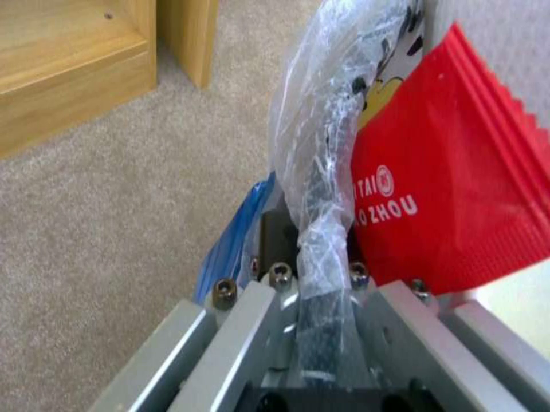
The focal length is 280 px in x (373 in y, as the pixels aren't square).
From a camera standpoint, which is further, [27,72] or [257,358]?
[27,72]

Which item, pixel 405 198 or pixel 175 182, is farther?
pixel 175 182

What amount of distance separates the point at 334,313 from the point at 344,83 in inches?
2.44

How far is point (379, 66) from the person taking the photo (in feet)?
0.346

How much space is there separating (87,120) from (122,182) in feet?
0.385

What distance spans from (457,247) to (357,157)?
0.127ft

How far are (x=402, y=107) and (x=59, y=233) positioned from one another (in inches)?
19.57

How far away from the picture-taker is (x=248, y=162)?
604 millimetres

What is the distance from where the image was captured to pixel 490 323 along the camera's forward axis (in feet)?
0.244

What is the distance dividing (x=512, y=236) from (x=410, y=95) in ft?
0.119

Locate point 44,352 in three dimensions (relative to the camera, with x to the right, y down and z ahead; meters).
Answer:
(-0.296, 0.141, 0.358)

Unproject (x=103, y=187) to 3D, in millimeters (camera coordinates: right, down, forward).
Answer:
(-288, -24, 470)

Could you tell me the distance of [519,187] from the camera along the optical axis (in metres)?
0.063

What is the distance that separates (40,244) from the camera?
404 mm

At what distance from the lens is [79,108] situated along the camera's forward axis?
48.2 centimetres

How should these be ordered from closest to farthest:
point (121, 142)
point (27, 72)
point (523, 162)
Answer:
point (523, 162) → point (27, 72) → point (121, 142)

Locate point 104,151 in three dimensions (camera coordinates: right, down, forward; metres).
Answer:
(-0.303, -0.074, 0.497)

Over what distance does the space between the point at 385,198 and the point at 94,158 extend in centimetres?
52.7

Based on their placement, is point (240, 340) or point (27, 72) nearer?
point (240, 340)

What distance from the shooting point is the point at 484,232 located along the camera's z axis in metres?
0.072

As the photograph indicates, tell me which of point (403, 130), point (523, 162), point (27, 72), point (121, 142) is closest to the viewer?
point (523, 162)

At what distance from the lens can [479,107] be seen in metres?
0.064

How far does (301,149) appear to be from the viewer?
0.360ft
